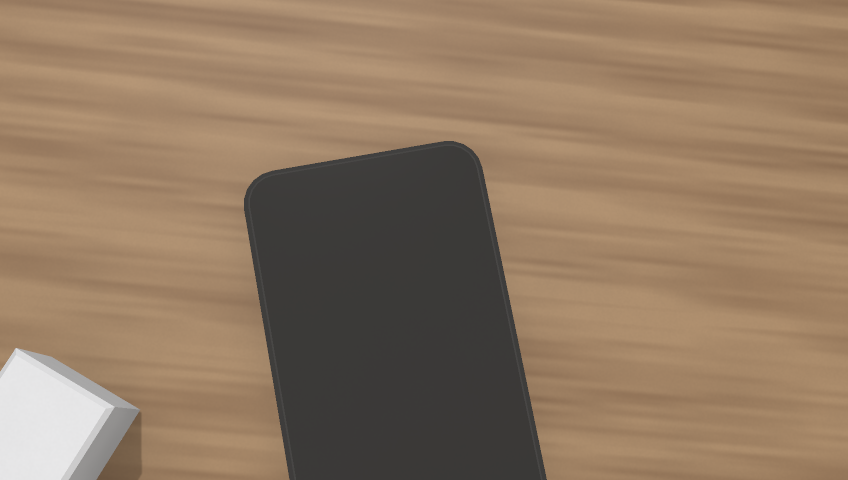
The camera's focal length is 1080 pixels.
Can you estimate how far the point at (439, 385) is from the point at (11, 342)?
A) 5.0 in B) 2.5 in
Answer: A)
Please determine how far apart the point at (642, 450) and the point at (392, 322) are.
A) 0.8 in B) 3.3 in C) 1.7 in
Answer: B)
Guess how far the point at (11, 342) is from the lens.
A) 28.1 in B) 18.8 in C) 12.6 in
Answer: C)
Quick one: depth of the point at (392, 322)?
A) 8.6 in B) 12.6 in
Answer: B)
What's the distance between the point at (293, 445) and the point at (346, 405)?
Answer: 0.7 in
Depth estimate for the point at (188, 234), please.
A) 21.8 in B) 12.9 in
Answer: B)
